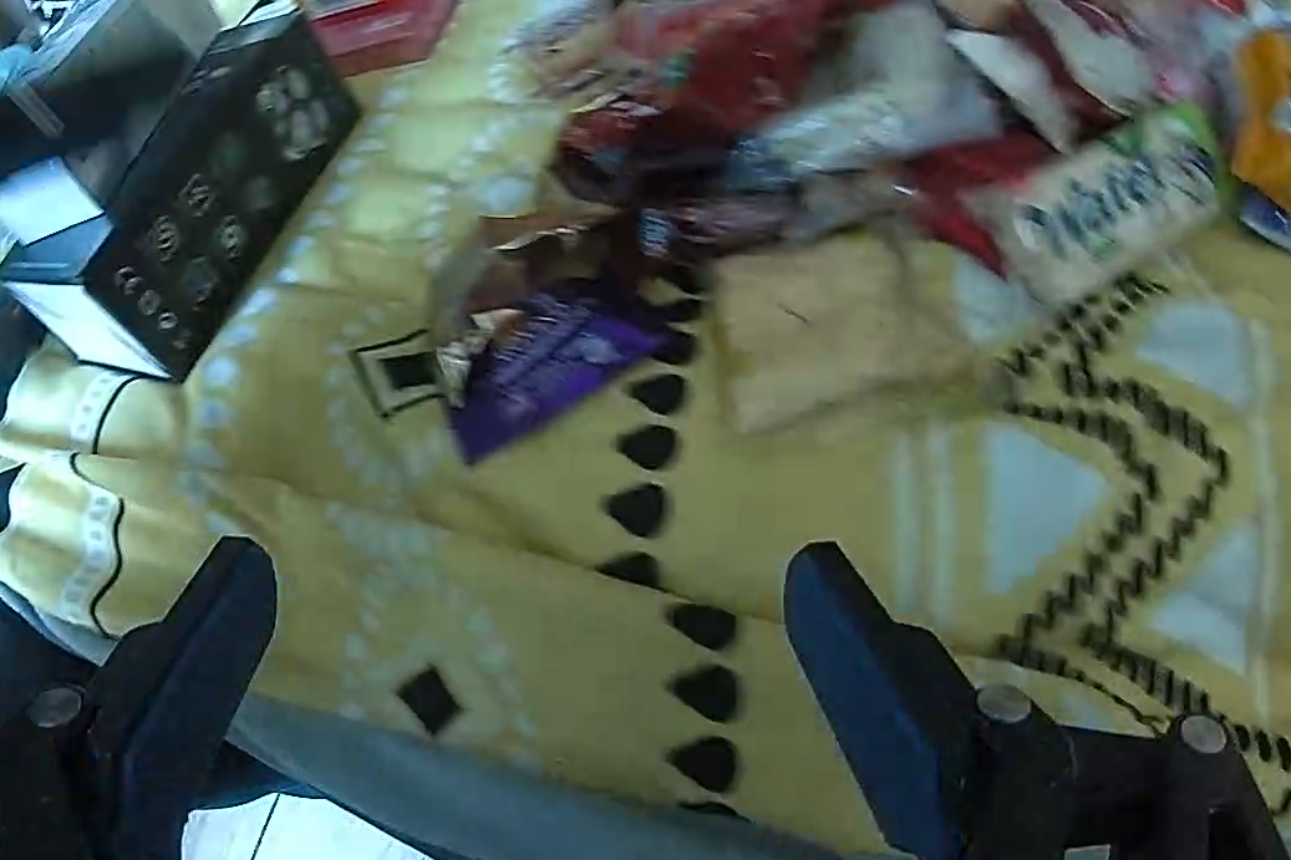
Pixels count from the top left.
**How much does the purple snack packet at column 574, row 341 measure along its longest side? [centimetres]**
6.7

**What's the range from the camera to the black box at column 138, row 285? [centimetres]**
29.0

**How far is the yellow bedspread at column 1121, row 549 from me, looking through this camera? [centimetres]**
13.6

